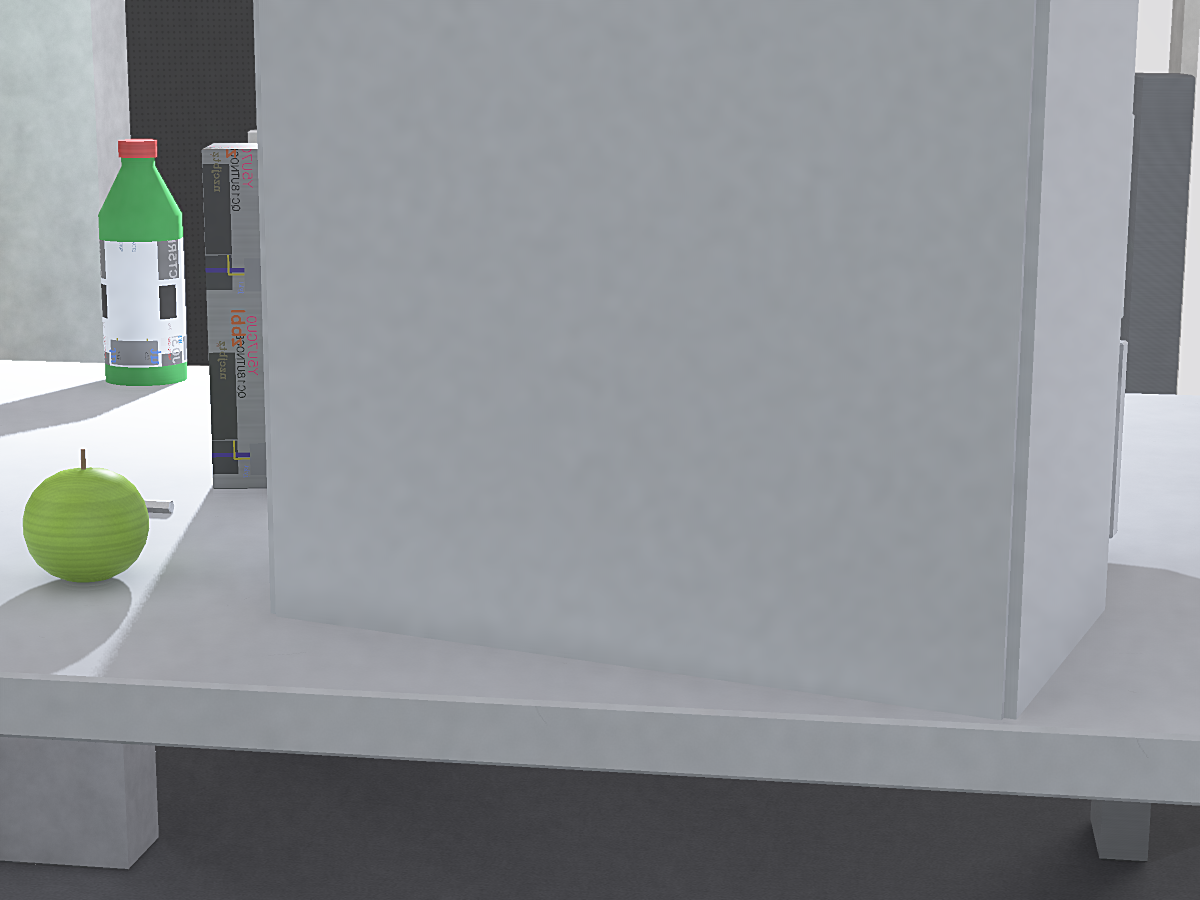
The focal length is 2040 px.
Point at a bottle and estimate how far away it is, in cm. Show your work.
Location: (142, 274)
Edges: (136, 139), (147, 385)
Apparent span = sqrt((147 - 136)**2 + (385 - 139)**2) = 246 px
Physical span ~ 19.3 cm
Distance = focal length * physical span / apparent span = 2040 * 19.3 / 246 = 160.0 cm
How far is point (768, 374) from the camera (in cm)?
85.3
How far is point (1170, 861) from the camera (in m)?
2.90
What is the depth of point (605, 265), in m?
0.88
